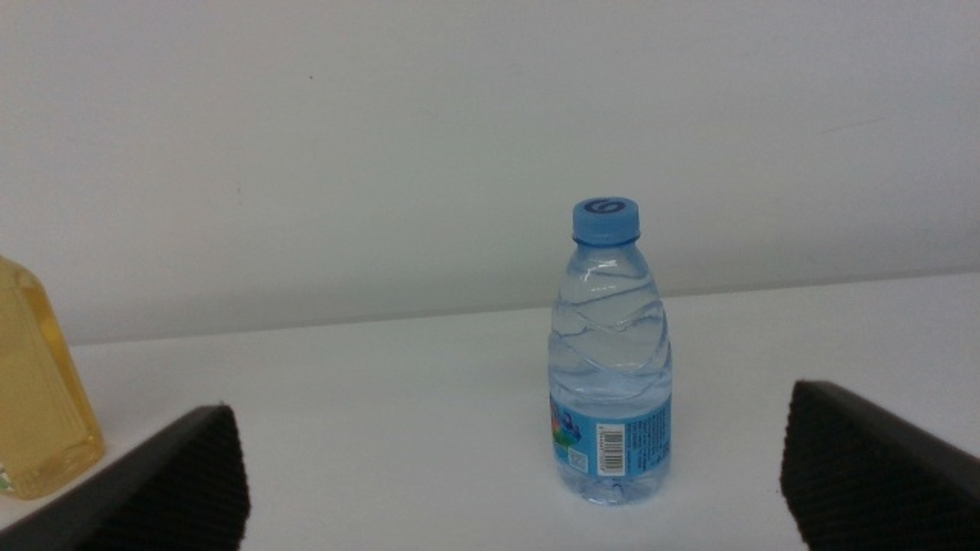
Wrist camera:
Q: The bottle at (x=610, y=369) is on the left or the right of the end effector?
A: right
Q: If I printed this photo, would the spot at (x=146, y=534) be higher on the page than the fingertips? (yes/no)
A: no
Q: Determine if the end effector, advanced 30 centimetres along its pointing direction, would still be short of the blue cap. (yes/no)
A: no
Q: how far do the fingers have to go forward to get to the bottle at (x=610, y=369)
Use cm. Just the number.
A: 19.7
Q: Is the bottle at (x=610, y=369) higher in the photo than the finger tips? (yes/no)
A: yes
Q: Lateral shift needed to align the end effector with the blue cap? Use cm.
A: 4.6 to the right
